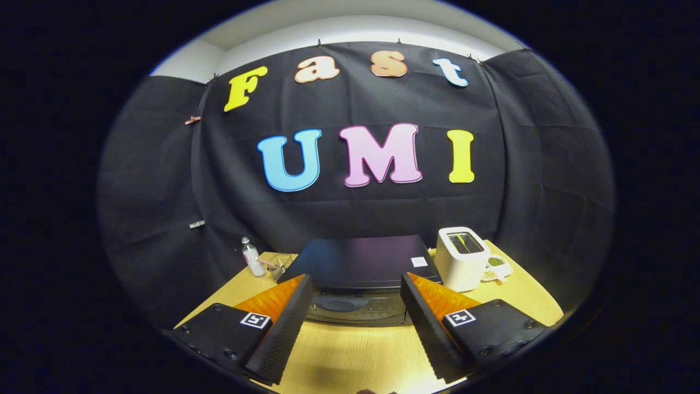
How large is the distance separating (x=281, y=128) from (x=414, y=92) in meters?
0.733

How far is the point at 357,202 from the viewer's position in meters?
0.871

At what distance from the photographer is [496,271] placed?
41.2 cm

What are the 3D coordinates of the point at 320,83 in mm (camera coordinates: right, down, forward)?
(-188, -732, 725)

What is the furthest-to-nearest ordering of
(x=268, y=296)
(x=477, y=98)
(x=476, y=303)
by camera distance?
(x=477, y=98)
(x=268, y=296)
(x=476, y=303)

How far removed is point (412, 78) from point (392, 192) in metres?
0.749

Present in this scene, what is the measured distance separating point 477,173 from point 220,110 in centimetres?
162.5

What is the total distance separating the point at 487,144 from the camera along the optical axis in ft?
2.523

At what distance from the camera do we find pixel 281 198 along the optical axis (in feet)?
2.907

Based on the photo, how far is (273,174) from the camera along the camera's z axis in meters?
0.855

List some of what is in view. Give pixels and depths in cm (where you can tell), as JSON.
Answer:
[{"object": "white toaster", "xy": [462, 257], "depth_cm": 39.5}, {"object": "black toaster oven", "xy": [361, 271]}, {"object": "wooden worktop", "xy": [350, 355]}, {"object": "clear container", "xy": [252, 260]}]

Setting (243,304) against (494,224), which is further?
(494,224)

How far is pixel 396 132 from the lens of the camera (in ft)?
2.587

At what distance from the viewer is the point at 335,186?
86.3cm

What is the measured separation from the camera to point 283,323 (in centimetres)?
7.0

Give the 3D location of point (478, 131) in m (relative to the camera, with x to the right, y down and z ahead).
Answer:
(0.692, -0.475, 0.755)

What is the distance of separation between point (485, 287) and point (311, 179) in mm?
887
